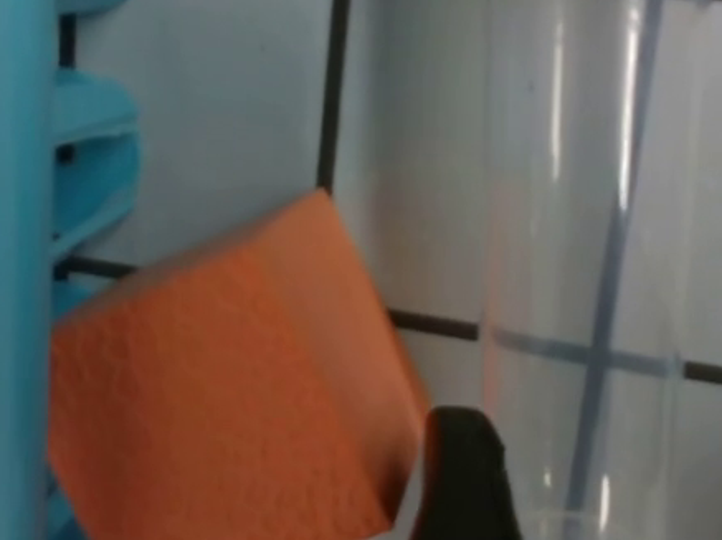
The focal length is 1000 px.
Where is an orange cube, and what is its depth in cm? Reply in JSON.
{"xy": [232, 420], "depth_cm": 10.7}
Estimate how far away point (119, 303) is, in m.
0.108
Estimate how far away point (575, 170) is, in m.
0.111
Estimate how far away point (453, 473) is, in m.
0.093
